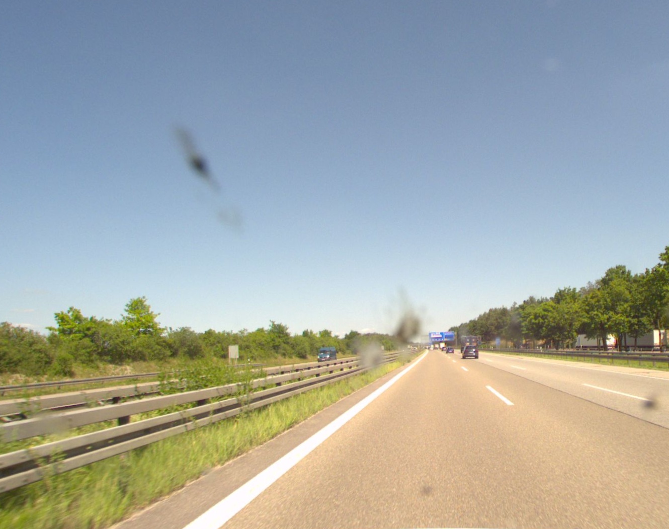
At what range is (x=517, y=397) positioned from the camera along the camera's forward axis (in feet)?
41.8

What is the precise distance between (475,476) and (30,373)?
4422cm

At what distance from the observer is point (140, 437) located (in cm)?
624

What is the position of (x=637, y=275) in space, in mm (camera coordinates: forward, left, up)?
(60500, -41208, -968)

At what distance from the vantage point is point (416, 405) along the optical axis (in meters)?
12.0

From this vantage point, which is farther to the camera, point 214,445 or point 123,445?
point 214,445

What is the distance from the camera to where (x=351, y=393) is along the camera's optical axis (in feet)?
51.4

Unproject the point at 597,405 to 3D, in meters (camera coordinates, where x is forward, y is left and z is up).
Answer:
(10.38, -6.29, -3.25)

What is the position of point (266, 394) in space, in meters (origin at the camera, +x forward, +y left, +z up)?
(10.60, 1.39, -2.75)

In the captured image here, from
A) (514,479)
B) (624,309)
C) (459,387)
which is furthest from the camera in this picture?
(624,309)

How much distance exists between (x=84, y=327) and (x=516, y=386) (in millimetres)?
44928

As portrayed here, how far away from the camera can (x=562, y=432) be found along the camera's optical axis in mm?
7353

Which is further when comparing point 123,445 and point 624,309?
point 624,309

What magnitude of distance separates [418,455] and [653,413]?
6.05 metres

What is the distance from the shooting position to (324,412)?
36.9 feet

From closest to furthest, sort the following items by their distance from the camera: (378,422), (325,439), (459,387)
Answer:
1. (325,439)
2. (378,422)
3. (459,387)

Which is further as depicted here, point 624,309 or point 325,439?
point 624,309

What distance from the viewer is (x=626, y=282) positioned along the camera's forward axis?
5838 cm

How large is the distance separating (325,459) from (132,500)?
2421mm

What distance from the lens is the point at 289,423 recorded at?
944cm

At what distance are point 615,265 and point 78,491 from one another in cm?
7306

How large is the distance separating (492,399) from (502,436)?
18.0 feet

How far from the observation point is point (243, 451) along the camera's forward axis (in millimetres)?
7298
